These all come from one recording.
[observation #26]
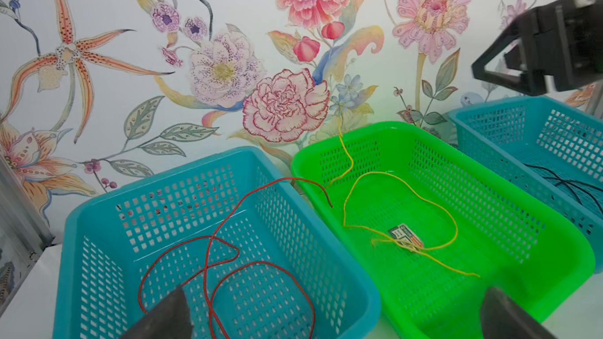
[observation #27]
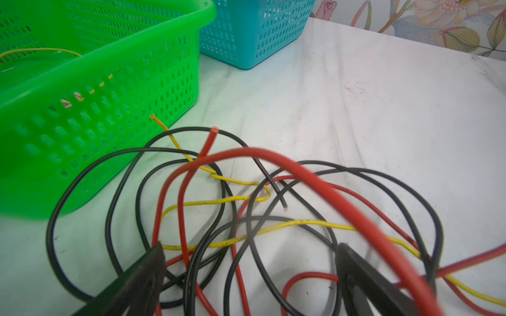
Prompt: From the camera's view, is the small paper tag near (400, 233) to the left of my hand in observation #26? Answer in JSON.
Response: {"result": false}

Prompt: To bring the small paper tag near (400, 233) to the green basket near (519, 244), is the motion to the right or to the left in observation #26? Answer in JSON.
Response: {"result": "right"}

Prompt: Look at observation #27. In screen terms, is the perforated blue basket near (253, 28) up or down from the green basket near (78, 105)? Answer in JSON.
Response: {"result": "up"}

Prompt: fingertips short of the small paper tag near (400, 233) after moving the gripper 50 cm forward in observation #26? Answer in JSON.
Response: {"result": false}

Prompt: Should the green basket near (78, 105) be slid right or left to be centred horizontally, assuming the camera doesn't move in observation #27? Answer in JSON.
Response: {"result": "right"}

